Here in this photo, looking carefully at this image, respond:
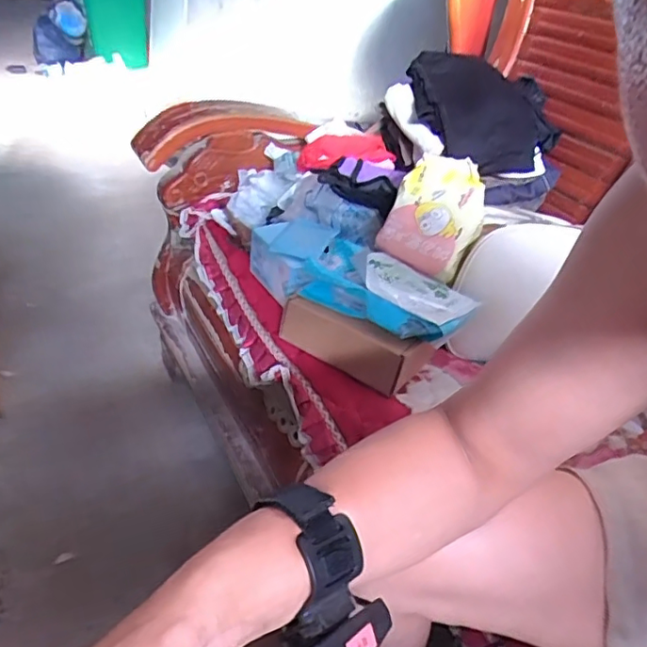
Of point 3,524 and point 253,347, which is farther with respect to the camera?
point 3,524

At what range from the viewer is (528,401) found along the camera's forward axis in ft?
1.056

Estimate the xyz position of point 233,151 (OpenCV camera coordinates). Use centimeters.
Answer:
(-17.5, -33.3, 110.5)

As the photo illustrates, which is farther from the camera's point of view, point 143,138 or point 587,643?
point 143,138

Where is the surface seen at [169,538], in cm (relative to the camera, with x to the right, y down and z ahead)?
(-25.8, 35.8, 95.5)

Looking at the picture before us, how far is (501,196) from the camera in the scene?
0.974 m

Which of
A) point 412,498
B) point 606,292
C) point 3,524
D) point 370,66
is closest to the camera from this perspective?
point 606,292

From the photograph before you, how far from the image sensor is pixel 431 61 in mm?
1067

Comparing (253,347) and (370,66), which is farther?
(370,66)

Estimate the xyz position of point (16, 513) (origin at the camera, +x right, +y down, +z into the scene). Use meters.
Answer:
(-0.514, 0.319, 0.960)

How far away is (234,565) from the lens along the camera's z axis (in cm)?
26.2

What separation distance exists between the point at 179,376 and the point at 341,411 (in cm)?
68.4

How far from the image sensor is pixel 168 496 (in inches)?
40.53

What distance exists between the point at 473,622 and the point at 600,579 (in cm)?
10.0

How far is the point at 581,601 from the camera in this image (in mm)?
417

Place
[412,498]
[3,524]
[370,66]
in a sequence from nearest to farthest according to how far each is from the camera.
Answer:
[412,498], [3,524], [370,66]

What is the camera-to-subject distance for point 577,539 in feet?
1.358

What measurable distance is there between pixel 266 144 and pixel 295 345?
0.508 m

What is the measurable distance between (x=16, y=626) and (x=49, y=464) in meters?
0.302

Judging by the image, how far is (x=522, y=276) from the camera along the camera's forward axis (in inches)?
33.50

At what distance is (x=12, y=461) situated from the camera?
105.1 cm

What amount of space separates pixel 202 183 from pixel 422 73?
0.452m

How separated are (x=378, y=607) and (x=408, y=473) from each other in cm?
7.7
